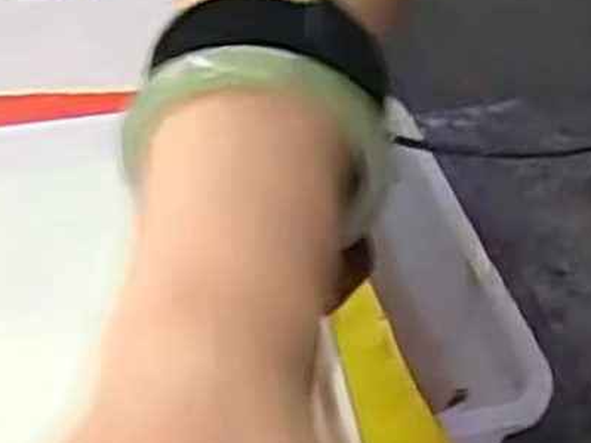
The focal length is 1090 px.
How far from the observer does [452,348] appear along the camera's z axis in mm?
1106

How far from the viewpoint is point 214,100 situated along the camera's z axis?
0.936 ft

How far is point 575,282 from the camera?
1330 millimetres

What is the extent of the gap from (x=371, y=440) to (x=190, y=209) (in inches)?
6.49

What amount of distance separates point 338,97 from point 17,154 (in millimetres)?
271

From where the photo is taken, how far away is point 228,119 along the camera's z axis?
0.281 m

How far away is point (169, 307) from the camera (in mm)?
253

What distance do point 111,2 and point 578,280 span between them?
86.7 cm

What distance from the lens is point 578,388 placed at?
1192mm

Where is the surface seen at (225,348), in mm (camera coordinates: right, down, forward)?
(-16, 28, 247)

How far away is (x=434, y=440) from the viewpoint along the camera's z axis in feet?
1.339

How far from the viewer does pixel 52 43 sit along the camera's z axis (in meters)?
0.603

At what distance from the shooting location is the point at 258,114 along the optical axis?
0.922ft

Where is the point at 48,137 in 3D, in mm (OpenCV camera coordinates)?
(-121, -41, 526)

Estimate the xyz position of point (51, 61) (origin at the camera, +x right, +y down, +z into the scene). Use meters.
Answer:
(-0.139, -0.091, 0.608)
